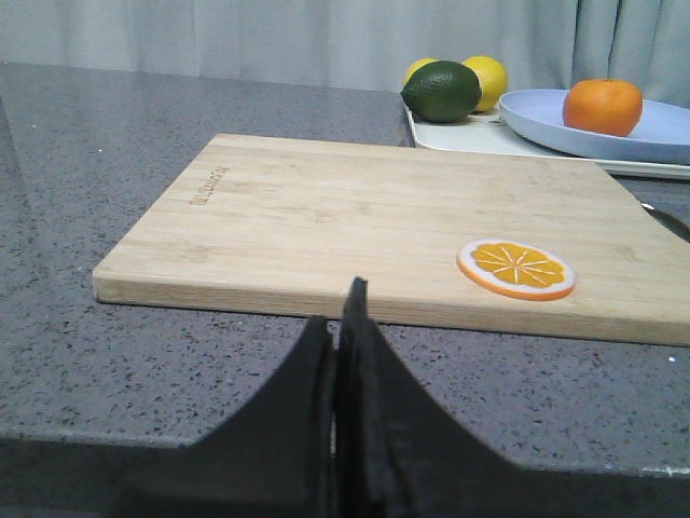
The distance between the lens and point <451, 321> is 10.1 in.
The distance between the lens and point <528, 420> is 8.2 in.
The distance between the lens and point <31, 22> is 29.2 in.
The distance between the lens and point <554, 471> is 7.4 in.
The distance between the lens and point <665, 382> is 9.2 in.
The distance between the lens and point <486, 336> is 10.0 in.
